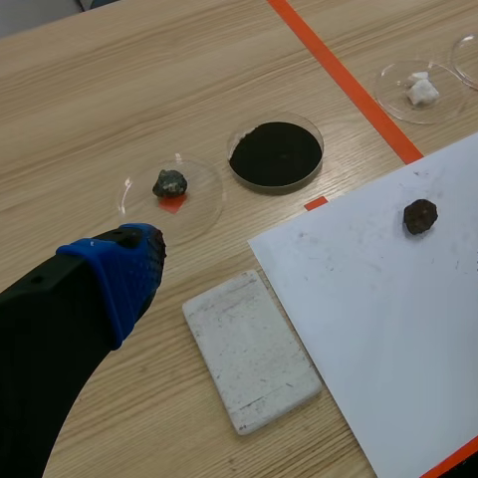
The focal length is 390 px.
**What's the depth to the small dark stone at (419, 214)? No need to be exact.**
309 mm from the camera.

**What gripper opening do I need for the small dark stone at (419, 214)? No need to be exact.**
It measures about 27 mm.

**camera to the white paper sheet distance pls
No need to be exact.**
That's 270 mm.

